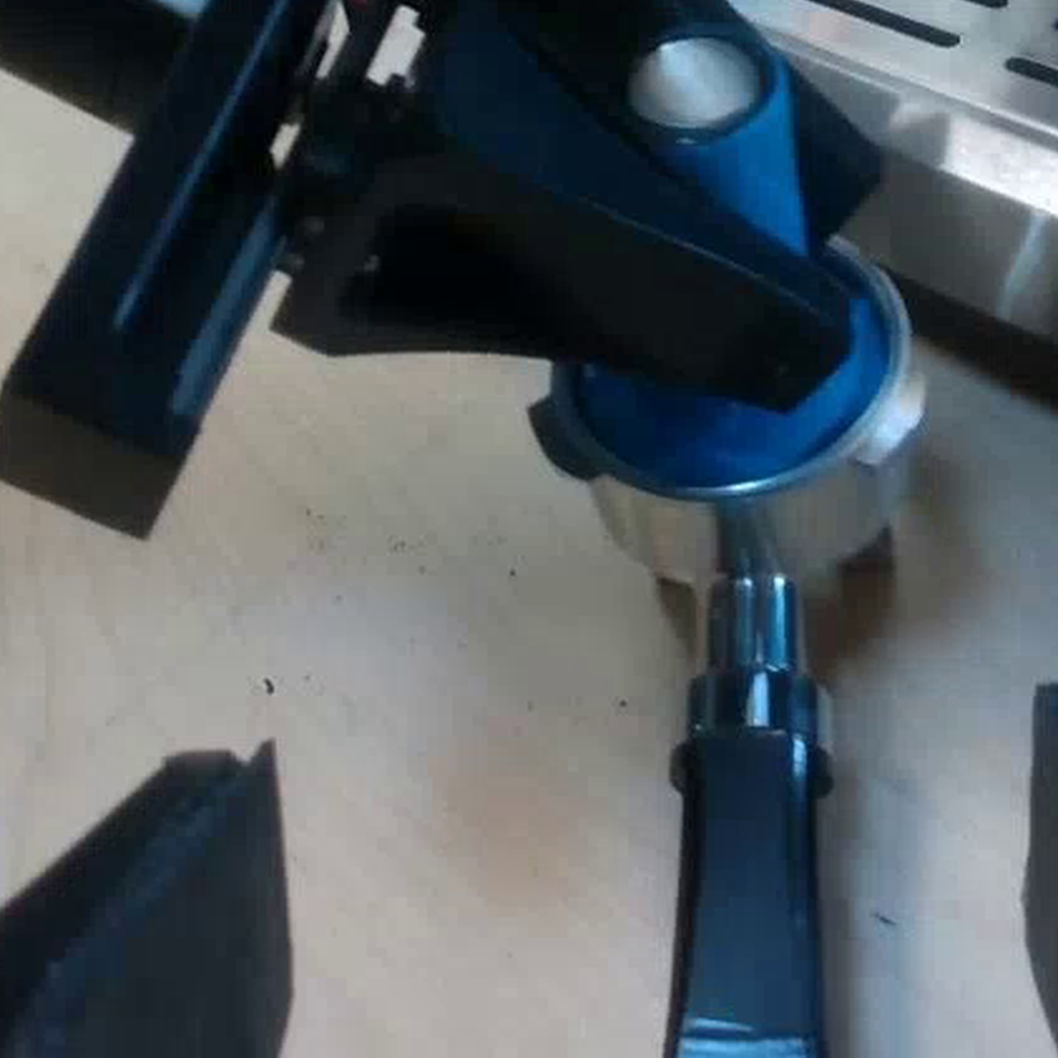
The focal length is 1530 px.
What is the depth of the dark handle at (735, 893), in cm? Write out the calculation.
Physical size ≈ 2.1 cm
Edge pixels: (679, 893), (818, 893)
Size in pixels = 818 − 679 = 139 px
Depth = focal length × physical size ÷ size in pixels = 1530 × 2.1 ÷ 139 = 23.1 cm
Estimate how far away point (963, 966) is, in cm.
24.4
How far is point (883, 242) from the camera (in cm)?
31.5
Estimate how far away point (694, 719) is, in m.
0.244
